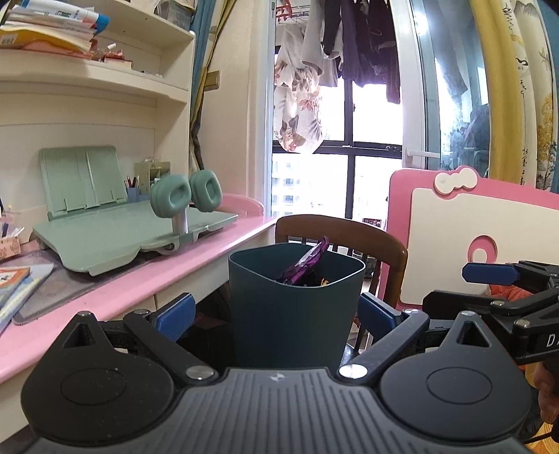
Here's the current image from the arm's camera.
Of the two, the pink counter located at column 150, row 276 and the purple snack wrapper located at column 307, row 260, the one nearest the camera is the pink counter.
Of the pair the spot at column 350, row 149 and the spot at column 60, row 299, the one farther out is the spot at column 350, row 149.
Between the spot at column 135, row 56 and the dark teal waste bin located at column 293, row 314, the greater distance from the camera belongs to the spot at column 135, row 56.
